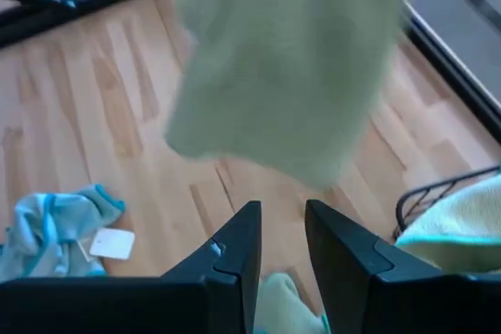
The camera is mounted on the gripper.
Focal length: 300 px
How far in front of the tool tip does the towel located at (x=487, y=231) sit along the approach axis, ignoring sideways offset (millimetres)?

99

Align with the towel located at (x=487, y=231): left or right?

right

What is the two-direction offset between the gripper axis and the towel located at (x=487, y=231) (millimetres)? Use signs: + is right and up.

160, -70

